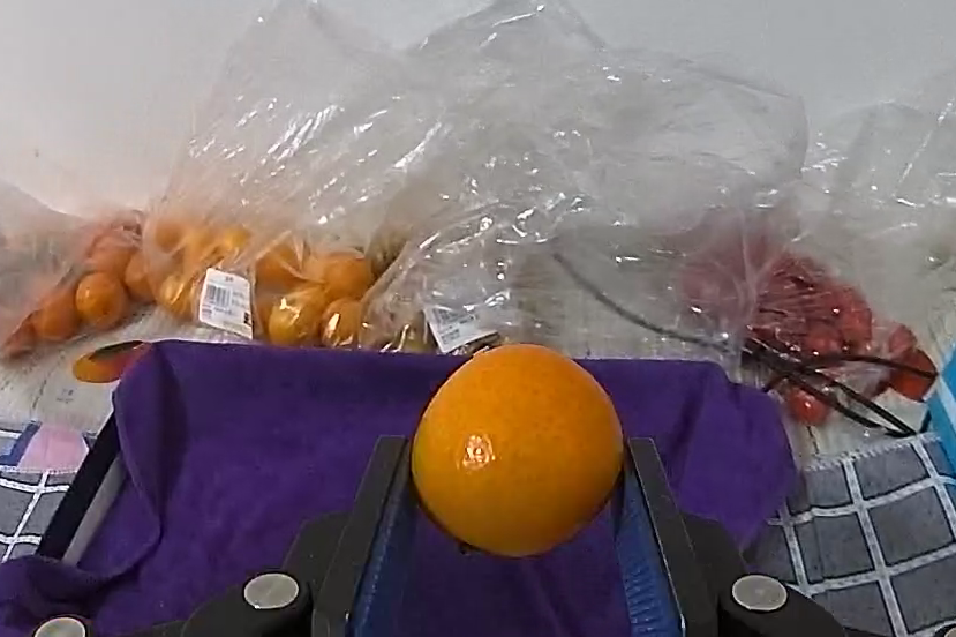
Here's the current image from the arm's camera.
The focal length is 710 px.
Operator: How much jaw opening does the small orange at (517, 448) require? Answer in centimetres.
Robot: 3 cm
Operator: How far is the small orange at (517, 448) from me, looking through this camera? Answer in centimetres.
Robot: Roughly 10 cm.
